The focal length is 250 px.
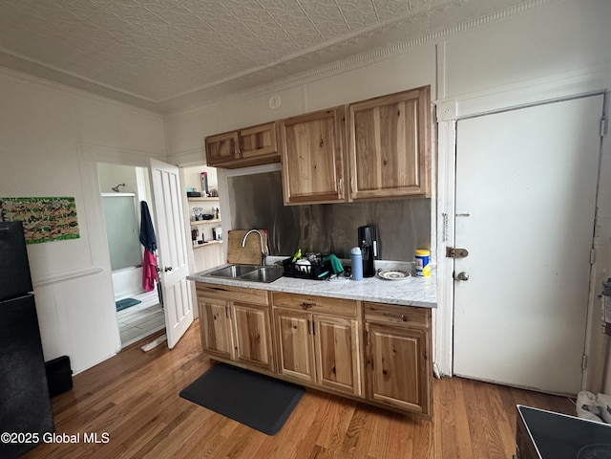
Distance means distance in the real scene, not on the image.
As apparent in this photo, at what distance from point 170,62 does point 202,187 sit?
2.21 meters

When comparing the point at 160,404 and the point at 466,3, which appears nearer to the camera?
the point at 466,3

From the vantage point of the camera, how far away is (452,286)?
2041mm

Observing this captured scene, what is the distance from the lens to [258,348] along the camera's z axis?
2148 mm

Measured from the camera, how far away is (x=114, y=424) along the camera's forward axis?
184 cm

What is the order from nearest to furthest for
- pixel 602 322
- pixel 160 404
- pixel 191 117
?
pixel 602 322 < pixel 160 404 < pixel 191 117

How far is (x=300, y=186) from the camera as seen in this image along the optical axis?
7.04ft

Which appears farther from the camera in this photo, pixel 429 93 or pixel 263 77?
pixel 263 77

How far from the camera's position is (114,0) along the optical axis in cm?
145

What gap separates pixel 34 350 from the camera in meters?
1.68

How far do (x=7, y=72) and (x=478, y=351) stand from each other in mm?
4402

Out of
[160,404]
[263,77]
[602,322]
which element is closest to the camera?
[602,322]

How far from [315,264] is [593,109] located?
211 centimetres

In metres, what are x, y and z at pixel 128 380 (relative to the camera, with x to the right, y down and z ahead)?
(-1.63, 1.39, 2.32)

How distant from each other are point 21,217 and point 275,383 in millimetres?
2549

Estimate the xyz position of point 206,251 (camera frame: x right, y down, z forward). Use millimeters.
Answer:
(-1634, 355, 4168)

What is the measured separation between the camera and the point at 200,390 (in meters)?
2.12

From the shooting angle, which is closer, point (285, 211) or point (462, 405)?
point (462, 405)

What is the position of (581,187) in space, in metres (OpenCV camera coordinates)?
(1.83, -0.27, 1.66)

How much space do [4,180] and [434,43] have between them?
11.7 ft

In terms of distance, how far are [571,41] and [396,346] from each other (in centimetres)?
224

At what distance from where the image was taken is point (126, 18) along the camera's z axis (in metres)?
1.60

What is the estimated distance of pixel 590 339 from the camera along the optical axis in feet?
5.61
